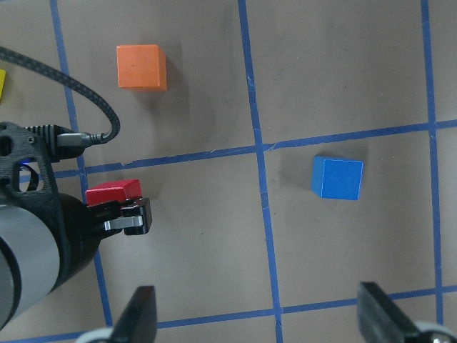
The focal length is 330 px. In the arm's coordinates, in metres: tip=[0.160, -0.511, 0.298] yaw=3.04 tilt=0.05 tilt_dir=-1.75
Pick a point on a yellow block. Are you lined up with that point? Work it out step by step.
Yellow block: pixel (2, 71)
Where the gripper would land: (238, 200)
Error right in the image ≈ -0.301 m
Error up in the image ≈ 0.176 m
Image right, in the arm's axes = (cos(yaw), sin(yaw)) = (cos(3.04), sin(3.04)) = (-0.995, 0.101)
Image up, in the arm's axes = (-sin(yaw), cos(yaw)) = (-0.101, -0.995)
Move = error right * image right + error up * image up = -0.301 * (-0.995, 0.101) + 0.176 * (-0.101, -0.995) = (0.282, -0.206) m
Target = tip + move = (0.160, -0.511) + (0.282, -0.206) = (0.442, -0.717) m
Length of the move = sqrt(0.282^2 + (-0.206)^2) = 0.349 m
Lined up (within 0.02 m)? 0.349 >= 0.02, so no
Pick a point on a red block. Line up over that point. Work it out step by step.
Red block: pixel (121, 191)
Where the gripper would land: (238, 200)
Error right in the image ≈ -0.138 m
Error up in the image ≈ 0.024 m
Image right, in the arm's axes = (cos(yaw), sin(yaw)) = (cos(3.04), sin(3.04)) = (-0.995, 0.101)
Image up, in the arm's axes = (-sin(yaw), cos(yaw)) = (-0.101, -0.995)
Move = error right * image right + error up * image up = -0.138 * (-0.995, 0.101) + 0.024 * (-0.101, -0.995) = (0.135, -0.038) m
Target = tip + move = (0.160, -0.511) + (0.135, -0.038) = (0.295, -0.549) m
Length of the move = sqrt(0.135^2 + (-0.038)^2) = 0.140 m
Lined up before moving (within 0.02 m)? 0.140 >= 0.02, so no
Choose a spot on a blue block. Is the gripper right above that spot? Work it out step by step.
Blue block: pixel (337, 176)
Where the gripper would land: (238, 200)
Error right in the image ≈ 0.119 m
Error up in the image ≈ 0.033 m
Image right, in the arm's axes = (cos(yaw), sin(yaw)) = (cos(3.04), sin(3.04)) = (-0.995, 0.101)
Image up, in the arm's axes = (-sin(yaw), cos(yaw)) = (-0.101, -0.995)
Move = error right * image right + error up * image up = 0.119 * (-0.995, 0.101) + 0.033 * (-0.101, -0.995) = (-0.122, -0.021) m
Target = tip + move = (0.160, -0.511) + (-0.122, -0.021) = (0.038, -0.532) m
Length of the move = sqrt((-0.122)^2 + (-0.021)^2) = 0.124 m
Lined up (within 0.02 m)? 0.124 >= 0.02, so no
